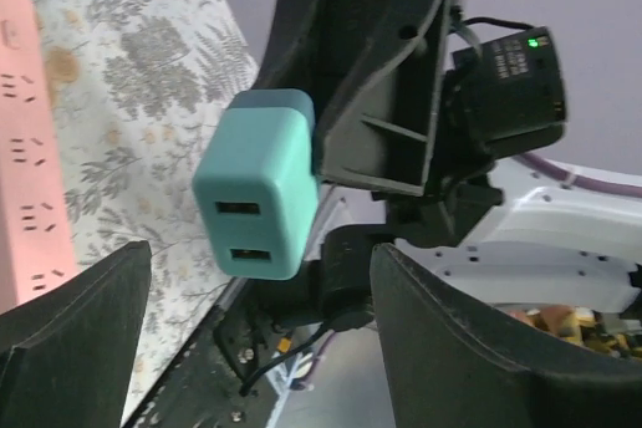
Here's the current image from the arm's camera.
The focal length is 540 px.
[request] If this photo were printed as a transparency, would the pink power strip appear on the right or left when viewed face-down?
[reply] right
[request] Which side of the pink power strip would you tap to send it away from the middle of the picture, right or left?
[reply] right
